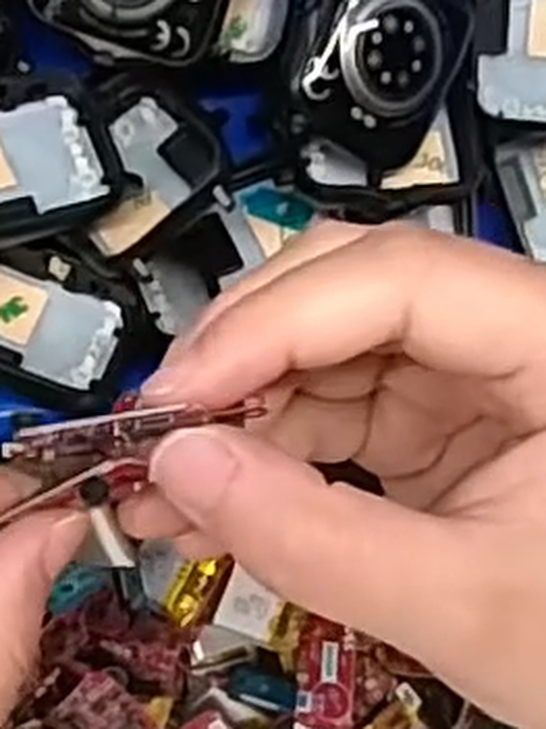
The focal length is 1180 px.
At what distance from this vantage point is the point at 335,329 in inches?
6.96

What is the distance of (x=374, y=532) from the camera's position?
0.176 meters

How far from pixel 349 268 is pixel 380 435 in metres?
0.057

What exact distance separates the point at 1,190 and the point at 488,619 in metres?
0.139

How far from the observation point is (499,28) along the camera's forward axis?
301 mm

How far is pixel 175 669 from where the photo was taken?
0.866 ft

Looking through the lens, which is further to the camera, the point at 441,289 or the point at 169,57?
the point at 169,57

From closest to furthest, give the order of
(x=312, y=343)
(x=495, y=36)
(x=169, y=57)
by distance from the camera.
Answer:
(x=312, y=343) < (x=169, y=57) < (x=495, y=36)

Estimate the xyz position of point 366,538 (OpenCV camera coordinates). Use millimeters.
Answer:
(14, 26, 176)

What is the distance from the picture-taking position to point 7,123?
260mm

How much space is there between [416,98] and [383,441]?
8.0cm

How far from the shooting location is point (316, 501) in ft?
0.573

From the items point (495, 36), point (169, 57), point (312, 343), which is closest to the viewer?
point (312, 343)

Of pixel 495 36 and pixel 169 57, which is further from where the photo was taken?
pixel 495 36

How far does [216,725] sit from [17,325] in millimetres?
103

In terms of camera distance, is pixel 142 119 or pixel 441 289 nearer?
pixel 441 289

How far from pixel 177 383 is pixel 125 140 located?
0.107 meters

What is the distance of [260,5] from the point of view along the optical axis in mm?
275

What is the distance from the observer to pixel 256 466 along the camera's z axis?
177mm

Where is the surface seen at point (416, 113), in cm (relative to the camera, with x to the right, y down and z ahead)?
(3.0, -5.3, 26.6)

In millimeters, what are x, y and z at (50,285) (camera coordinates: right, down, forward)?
(-48, -17, 258)

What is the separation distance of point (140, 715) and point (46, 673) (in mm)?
26

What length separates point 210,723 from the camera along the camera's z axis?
10.53 inches
